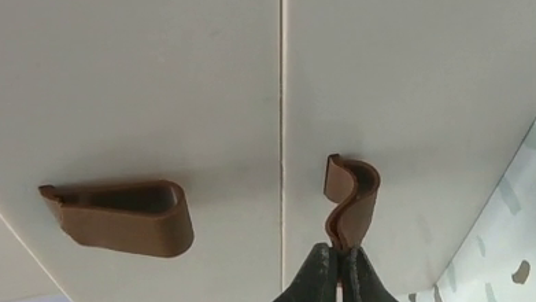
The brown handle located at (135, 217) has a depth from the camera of 13.4 cm.
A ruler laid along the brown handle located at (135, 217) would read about 3.3 cm.
